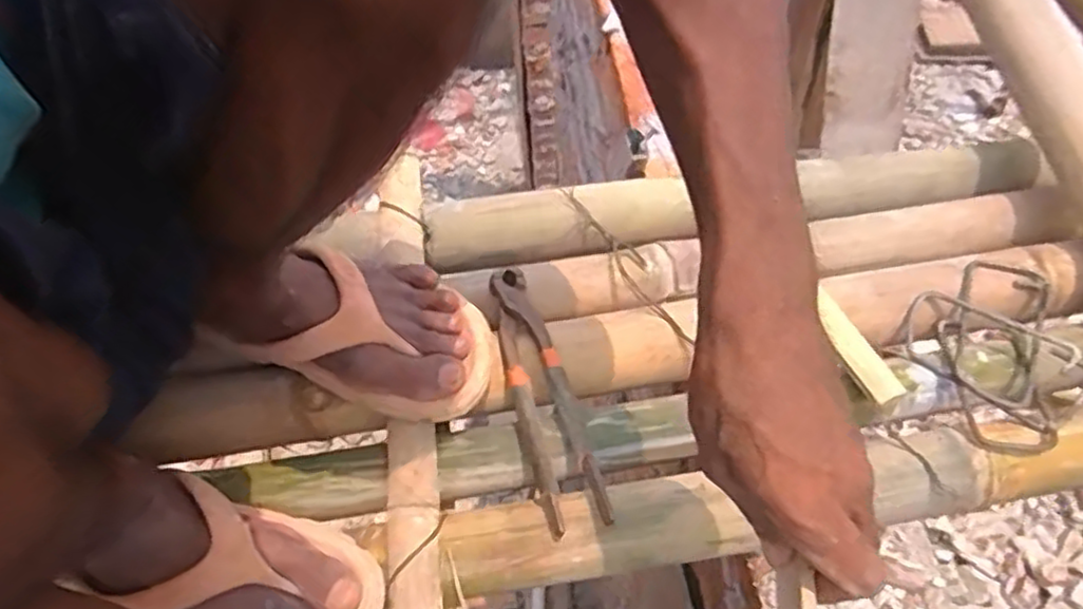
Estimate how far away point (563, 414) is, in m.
0.531
